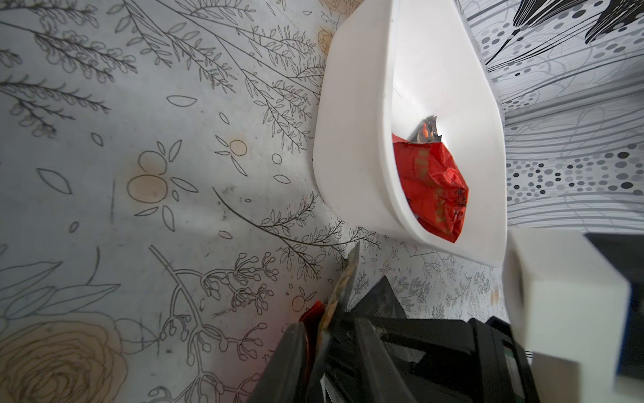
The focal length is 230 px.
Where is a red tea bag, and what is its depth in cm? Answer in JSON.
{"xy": [434, 188], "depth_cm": 18.0}
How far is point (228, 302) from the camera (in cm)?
10.9
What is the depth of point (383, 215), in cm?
11.4
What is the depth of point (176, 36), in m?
0.10
